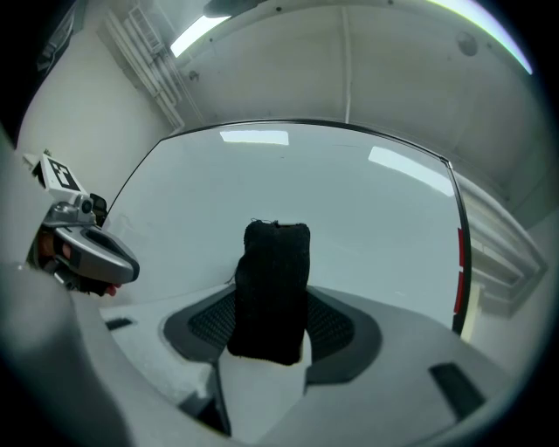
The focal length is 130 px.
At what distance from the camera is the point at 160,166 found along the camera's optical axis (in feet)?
1.29

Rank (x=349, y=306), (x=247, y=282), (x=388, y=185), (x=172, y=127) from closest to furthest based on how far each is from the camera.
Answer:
(x=349, y=306)
(x=247, y=282)
(x=388, y=185)
(x=172, y=127)

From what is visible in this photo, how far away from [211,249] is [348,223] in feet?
0.61

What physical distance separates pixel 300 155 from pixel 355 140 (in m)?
0.12

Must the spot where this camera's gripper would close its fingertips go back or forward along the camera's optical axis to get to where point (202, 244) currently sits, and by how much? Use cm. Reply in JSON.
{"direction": "forward", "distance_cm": 7.7}

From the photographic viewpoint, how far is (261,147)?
10.56 inches

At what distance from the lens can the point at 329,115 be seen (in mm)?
1346

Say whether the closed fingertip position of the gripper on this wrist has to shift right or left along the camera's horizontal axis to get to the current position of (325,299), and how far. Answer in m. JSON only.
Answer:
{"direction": "right", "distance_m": 0.039}

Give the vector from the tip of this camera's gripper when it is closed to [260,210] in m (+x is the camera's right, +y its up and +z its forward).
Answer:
(-0.017, 0.069, 0.082)

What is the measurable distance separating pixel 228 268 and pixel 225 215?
3.28 inches

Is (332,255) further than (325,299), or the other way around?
(332,255)

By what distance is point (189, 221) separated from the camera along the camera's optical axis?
214mm

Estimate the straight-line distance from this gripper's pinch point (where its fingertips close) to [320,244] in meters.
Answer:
0.08

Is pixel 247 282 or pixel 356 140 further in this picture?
pixel 356 140

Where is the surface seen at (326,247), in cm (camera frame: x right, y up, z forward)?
(5.6, -3.0, 14.7)

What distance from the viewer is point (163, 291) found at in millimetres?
160

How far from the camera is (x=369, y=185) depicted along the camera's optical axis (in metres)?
0.17

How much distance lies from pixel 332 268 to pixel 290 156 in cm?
20.1

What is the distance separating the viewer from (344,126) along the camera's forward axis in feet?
0.82

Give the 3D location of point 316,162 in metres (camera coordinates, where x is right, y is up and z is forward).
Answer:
(0.067, 0.102, 0.210)

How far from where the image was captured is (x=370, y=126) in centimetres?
122.8

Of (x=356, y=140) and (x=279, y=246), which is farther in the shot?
(x=356, y=140)

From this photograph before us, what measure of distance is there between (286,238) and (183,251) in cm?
18.3

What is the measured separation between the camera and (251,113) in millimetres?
1714

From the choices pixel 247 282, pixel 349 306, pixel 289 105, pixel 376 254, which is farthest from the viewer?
pixel 289 105

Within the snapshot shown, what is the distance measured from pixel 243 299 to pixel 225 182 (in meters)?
0.21

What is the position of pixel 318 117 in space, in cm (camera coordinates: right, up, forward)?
(53.3, 137.5, 142.8)
